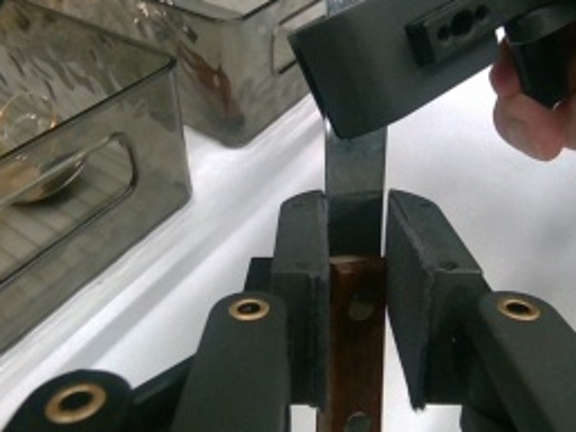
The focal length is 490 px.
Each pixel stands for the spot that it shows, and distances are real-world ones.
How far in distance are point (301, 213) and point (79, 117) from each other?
11.5 cm

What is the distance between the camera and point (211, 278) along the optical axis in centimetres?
21.8

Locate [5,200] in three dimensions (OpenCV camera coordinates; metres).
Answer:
(-0.092, -0.005, 0.162)

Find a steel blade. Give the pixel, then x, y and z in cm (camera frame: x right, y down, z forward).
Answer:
(355, 153), at (1.3, -1.2, 9.2)

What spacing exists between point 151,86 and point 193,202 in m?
0.074

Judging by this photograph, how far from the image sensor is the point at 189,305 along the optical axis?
0.209 m

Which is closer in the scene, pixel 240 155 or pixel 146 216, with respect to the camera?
pixel 146 216

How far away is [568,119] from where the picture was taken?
0.160m

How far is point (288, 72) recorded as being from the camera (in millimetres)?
292

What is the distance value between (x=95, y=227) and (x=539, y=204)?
0.221 m

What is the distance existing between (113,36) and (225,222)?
0.099 m

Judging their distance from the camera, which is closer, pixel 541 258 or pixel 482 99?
pixel 541 258

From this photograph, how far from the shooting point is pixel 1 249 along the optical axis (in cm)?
22.4

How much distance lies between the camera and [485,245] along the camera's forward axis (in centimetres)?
23.5

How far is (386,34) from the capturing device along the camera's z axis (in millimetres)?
92

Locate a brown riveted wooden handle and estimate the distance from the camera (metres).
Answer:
(352, 345), 0.090 metres

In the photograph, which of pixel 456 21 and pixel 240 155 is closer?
pixel 456 21

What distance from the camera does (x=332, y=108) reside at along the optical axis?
10.0 cm

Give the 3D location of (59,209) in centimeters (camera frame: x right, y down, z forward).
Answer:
(-11.2, -0.3, 24.3)
